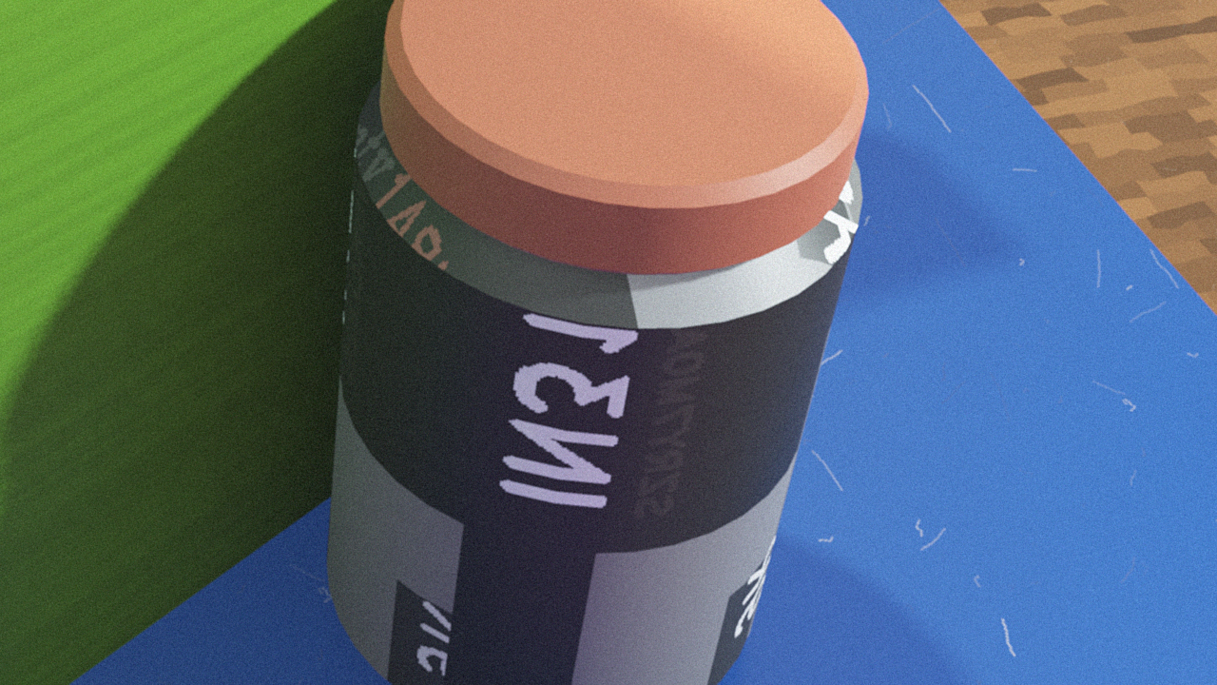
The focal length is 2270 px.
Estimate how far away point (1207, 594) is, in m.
0.407
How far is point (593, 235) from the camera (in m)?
0.290
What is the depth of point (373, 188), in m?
0.310
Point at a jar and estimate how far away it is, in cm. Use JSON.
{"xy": [584, 330], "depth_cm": 29.7}
